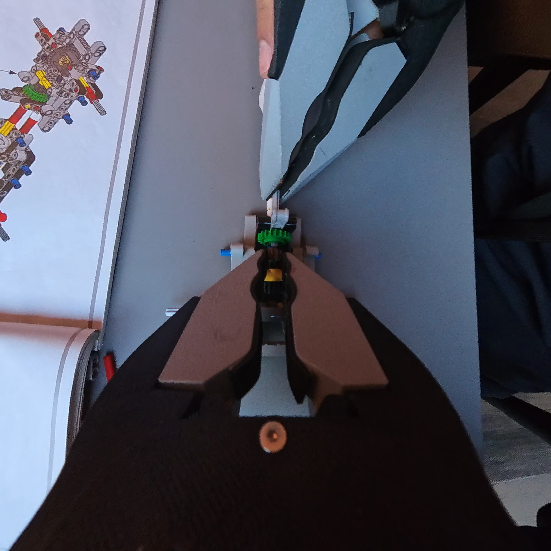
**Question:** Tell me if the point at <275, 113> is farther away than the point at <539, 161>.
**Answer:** nope

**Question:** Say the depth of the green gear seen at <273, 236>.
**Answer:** roughly 14.4 cm

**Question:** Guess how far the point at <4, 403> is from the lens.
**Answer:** roughly 12.4 cm

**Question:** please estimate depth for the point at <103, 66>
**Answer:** roughly 15.6 cm

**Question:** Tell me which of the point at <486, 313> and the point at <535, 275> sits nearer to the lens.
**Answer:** the point at <535, 275>

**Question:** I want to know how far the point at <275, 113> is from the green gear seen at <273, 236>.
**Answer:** roughly 6.5 cm

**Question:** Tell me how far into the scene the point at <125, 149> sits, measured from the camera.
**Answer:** roughly 15.5 cm

